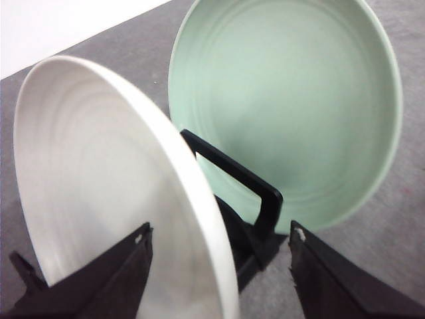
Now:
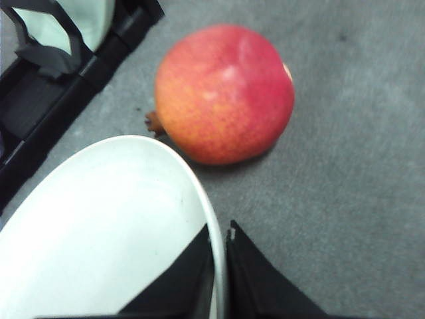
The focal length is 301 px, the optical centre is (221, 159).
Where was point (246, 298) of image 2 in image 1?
on the gripper
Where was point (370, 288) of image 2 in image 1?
out of view
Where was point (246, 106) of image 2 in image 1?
out of view
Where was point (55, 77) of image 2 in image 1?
hidden
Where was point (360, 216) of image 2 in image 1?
out of view
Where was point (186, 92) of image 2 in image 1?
out of view
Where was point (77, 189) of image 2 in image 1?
out of view
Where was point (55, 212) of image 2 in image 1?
out of view
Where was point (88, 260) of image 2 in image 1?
out of view
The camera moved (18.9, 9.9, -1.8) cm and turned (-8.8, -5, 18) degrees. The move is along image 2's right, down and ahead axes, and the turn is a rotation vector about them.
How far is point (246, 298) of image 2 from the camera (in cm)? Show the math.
In image 1: it moves with the camera, so can't triangulate
Depth ≈ 7.7 cm
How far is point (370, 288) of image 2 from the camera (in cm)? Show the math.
In image 1: out of view, so can't triangulate
Depth ≈ 14.6 cm
